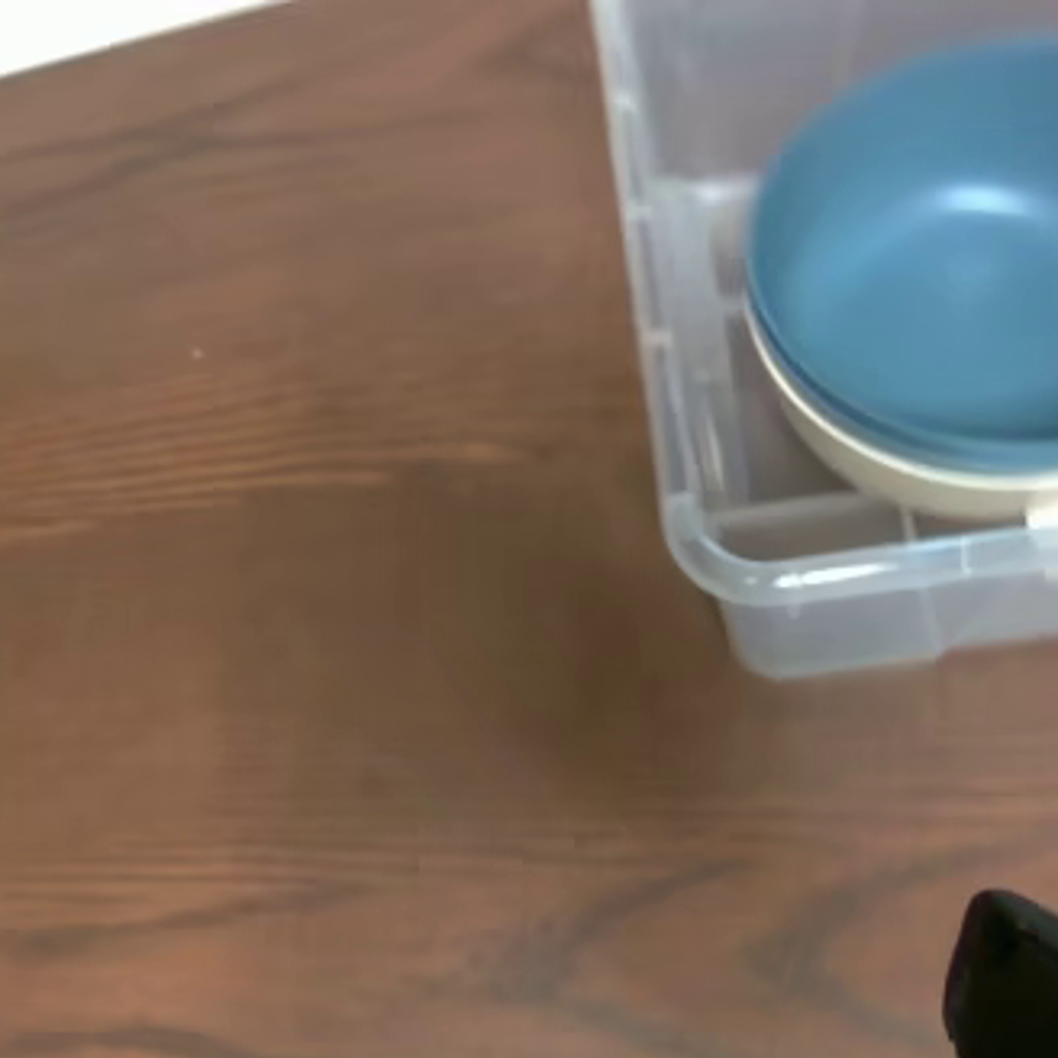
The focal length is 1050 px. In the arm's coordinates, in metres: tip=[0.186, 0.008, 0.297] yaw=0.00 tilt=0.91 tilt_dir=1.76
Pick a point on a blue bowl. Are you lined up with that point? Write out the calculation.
Blue bowl: at (1033, 224)
Going straight down, the gripper lands at: (629, 1036)
Gap right in the picture ≈ 0.177 m
Gap up in the picture ≈ 0.283 m
Picture right, in the arm's axes = (cos(yaw), sin(yaw)) = (cos(0.00), sin(0.00)) = (1.000, 0.000)
Picture up, in the arm's axes = (-sin(yaw), cos(yaw)) = (0.000, 1.000)
Move = gap right · picture right + gap up · picture up = 0.177 · (1.000, 0.000) + 0.283 · (0.000, 1.000) = (0.177, 0.283) m
Goal = tip + move = (0.186, 0.008) + (0.177, 0.283) = (0.363, 0.291) m
Distance to move = √(0.177² + 0.283²) = 0.334 m
Lined up (within 0.02 m)? 0.334 ≥ 0.02, so no
